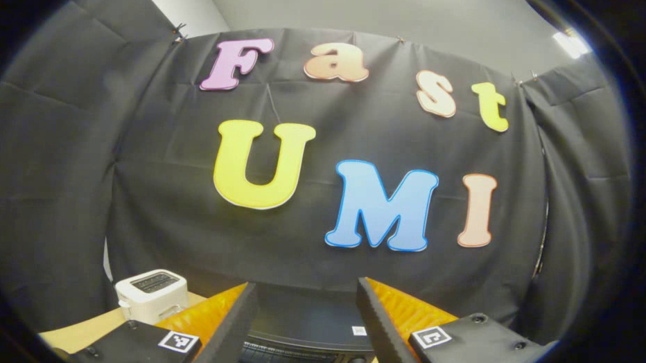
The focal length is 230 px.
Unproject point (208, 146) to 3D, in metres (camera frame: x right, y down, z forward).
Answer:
(-0.404, -0.144, 0.701)

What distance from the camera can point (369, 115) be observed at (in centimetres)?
72.1

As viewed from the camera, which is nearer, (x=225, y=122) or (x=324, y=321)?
(x=324, y=321)

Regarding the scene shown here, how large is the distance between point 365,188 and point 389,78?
1.585 ft

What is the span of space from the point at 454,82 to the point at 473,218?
634mm

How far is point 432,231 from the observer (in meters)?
0.692

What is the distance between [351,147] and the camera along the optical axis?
716 millimetres

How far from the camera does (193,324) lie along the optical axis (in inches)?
2.86

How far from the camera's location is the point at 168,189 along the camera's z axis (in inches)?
26.69

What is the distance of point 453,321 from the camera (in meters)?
0.071

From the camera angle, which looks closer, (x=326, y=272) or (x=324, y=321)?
(x=324, y=321)

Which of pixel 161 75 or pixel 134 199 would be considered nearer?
pixel 134 199

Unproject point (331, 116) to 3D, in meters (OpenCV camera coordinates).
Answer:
(0.033, -0.252, 0.720)

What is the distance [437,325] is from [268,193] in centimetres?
65.1

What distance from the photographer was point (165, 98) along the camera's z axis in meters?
0.726

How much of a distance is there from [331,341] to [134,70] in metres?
1.394

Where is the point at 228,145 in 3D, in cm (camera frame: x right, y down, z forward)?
(-31.9, -14.0, 69.4)

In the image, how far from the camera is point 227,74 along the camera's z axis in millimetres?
735

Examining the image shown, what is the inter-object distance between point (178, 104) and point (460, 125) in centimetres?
114.2

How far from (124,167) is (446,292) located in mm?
1472

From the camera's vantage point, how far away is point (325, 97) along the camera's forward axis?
72.3 centimetres
